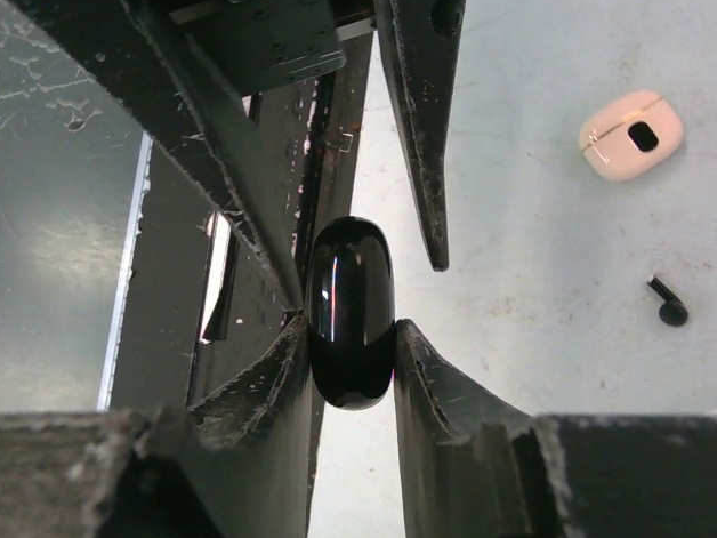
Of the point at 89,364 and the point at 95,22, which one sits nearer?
the point at 95,22

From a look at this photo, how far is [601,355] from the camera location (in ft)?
0.964

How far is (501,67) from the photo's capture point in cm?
32.4

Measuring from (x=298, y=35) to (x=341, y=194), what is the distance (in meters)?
0.187

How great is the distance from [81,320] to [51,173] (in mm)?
117

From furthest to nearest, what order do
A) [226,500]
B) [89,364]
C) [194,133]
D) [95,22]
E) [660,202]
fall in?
[89,364]
[660,202]
[194,133]
[95,22]
[226,500]

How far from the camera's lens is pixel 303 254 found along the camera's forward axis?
33.4 centimetres

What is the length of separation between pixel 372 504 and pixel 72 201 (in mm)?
304

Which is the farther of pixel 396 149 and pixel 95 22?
pixel 396 149

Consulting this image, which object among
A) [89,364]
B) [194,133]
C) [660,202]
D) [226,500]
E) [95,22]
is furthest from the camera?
[89,364]

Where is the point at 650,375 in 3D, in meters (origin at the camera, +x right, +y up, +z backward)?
(0.172, -0.063, -0.288)

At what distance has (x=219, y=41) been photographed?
141mm

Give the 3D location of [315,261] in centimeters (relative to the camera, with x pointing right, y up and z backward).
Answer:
(-1.2, 0.2, -13.6)

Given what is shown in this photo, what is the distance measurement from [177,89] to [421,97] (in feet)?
0.194

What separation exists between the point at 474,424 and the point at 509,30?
1.058 feet

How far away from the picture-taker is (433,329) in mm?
313

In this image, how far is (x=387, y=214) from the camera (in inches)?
12.85

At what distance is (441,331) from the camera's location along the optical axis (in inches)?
12.27

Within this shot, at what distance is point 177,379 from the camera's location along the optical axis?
333mm

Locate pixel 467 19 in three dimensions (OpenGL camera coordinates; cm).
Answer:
(7.4, 16.9, -33.1)

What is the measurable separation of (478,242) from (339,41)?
18.6 cm

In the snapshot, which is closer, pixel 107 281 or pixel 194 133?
pixel 194 133

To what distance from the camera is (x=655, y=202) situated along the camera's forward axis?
298 millimetres
